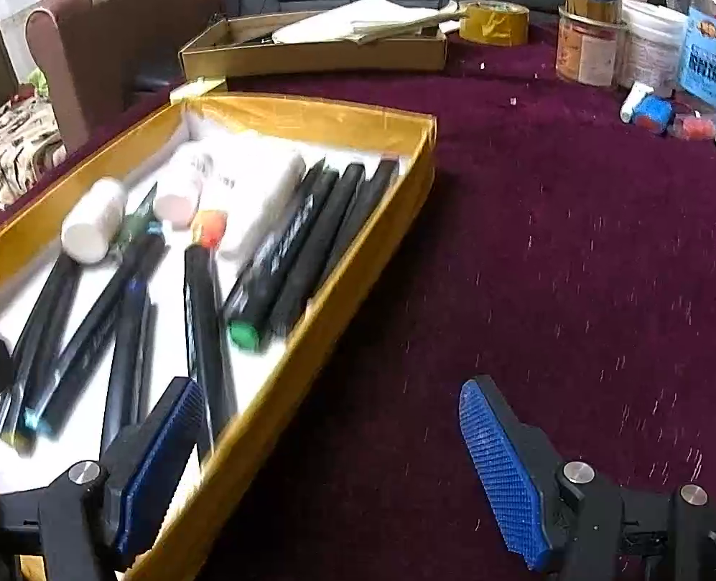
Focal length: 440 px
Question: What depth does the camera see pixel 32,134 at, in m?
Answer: roughly 1.411 m

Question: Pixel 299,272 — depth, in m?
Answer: roughly 0.216 m

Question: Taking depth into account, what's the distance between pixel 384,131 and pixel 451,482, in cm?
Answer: roughly 22.6 cm

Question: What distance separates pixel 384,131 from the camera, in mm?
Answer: roughly 289 mm

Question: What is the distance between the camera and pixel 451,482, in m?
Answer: roughly 0.157 m

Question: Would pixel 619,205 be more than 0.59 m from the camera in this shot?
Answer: no

